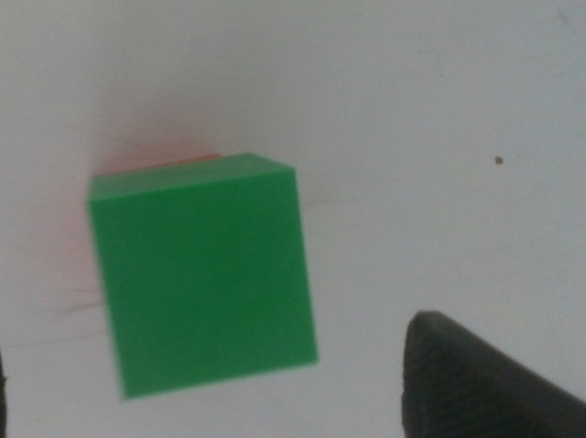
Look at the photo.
What is the remaining forward travel for the fingers to reach the green cube near (204, 276)? Give it in metres.

0.036 metres

